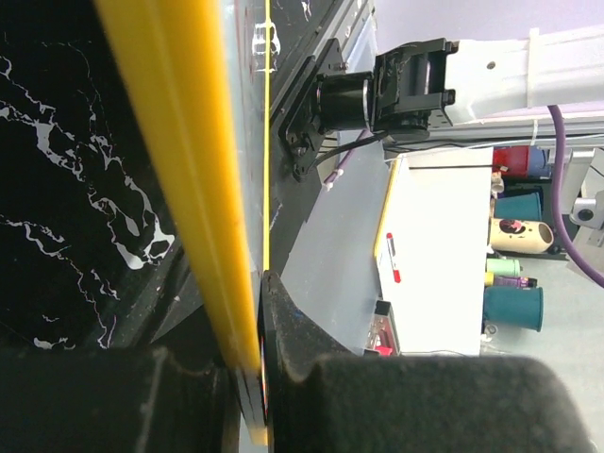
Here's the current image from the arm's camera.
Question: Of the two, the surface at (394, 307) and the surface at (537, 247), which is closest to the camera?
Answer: The surface at (394, 307)

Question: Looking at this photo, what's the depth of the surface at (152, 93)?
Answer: 3.8 centimeters

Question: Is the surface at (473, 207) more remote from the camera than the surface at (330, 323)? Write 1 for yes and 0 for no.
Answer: 1

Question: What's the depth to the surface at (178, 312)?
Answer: 28.2 centimeters

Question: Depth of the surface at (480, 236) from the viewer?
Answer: 295.9 centimeters

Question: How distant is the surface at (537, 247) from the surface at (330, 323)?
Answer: 284.5 centimeters

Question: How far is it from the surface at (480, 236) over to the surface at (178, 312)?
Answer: 298.1 centimeters

